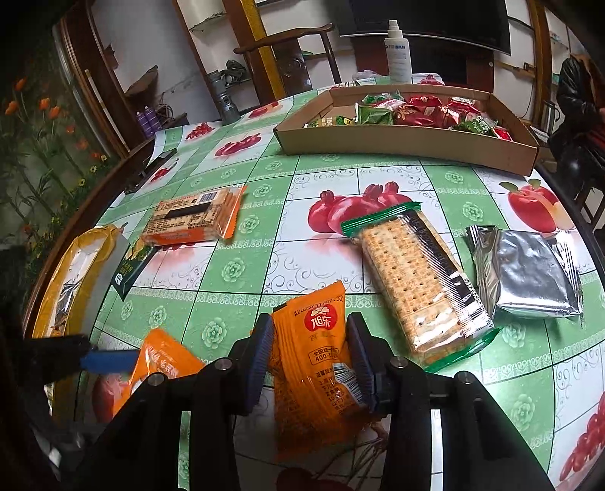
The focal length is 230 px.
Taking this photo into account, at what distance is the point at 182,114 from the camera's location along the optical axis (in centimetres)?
131.6

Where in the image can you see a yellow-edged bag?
[81, 264]

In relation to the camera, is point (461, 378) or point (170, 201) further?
point (170, 201)

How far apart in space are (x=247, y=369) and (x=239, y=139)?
40.2 cm

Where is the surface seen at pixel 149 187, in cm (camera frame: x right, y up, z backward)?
(-32.2, 14.6, -37.3)

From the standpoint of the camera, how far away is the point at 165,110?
1.196m

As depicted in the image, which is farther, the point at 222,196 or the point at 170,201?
the point at 170,201

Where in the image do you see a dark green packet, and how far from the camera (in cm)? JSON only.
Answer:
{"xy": [132, 268], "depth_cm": 20.3}

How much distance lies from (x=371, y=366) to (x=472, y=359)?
69mm

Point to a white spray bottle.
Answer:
(397, 52)

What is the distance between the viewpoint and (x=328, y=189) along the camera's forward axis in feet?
0.679

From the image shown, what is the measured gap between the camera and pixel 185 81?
3.686 feet

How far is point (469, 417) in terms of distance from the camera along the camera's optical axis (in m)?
0.045

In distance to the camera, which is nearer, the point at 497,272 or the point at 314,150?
the point at 497,272

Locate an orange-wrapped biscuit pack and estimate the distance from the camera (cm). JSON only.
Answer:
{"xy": [194, 219], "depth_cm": 19.6}

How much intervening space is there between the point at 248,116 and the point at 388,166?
436 millimetres

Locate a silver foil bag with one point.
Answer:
[525,272]

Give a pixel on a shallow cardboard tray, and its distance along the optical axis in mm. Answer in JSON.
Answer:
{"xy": [397, 141], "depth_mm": 202}

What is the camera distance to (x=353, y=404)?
0.087 meters

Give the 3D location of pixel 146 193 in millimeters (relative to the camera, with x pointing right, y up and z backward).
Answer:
(-308, 126, -352)

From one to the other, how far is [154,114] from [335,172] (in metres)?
1.599

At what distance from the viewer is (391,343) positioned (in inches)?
4.52

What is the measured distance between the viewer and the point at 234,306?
154 millimetres
